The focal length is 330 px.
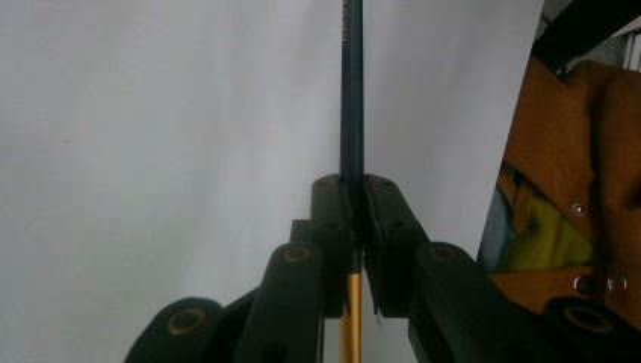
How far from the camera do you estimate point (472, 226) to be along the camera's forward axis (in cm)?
19.2

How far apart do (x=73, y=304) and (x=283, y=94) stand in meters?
0.145

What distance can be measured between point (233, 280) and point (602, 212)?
248 millimetres

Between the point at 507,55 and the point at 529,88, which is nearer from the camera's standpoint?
the point at 507,55

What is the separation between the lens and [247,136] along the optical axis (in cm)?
17.4

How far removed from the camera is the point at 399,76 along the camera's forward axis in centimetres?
19.5

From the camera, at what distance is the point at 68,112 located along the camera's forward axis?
159 mm

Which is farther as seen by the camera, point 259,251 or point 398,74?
point 398,74

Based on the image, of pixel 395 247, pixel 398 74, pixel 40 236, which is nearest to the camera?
pixel 395 247

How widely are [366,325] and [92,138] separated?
0.556 feet

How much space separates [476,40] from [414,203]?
0.373 ft

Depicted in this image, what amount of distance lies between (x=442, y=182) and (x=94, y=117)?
0.189m

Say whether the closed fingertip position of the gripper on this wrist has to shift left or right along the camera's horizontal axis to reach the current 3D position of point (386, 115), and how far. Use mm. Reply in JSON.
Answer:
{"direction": "right", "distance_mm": 28}

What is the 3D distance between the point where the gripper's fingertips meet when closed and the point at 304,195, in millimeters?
67

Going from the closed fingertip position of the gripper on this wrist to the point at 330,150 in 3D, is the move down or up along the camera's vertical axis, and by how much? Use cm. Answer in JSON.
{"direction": "up", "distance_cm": 2.4}

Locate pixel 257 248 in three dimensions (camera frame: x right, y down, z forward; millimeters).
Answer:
(-32, 35, 169)

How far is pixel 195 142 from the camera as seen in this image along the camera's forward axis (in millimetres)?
169

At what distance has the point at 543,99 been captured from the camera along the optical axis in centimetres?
26.4

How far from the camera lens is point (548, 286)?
0.746 feet

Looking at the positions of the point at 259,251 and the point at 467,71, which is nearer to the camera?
the point at 259,251

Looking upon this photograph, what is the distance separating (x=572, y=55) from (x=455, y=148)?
1.022ft

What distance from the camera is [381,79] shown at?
0.192 metres

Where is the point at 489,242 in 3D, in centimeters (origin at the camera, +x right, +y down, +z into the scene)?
(13.7, 5.0, 26.2)

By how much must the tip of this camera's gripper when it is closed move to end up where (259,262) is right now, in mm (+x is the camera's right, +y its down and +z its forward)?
(-42, 35, 56)

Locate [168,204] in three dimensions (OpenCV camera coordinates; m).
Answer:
(-0.076, 0.012, 0.163)

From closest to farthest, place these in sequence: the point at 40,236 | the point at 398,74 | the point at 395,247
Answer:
the point at 395,247
the point at 40,236
the point at 398,74

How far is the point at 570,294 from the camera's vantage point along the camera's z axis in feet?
0.747
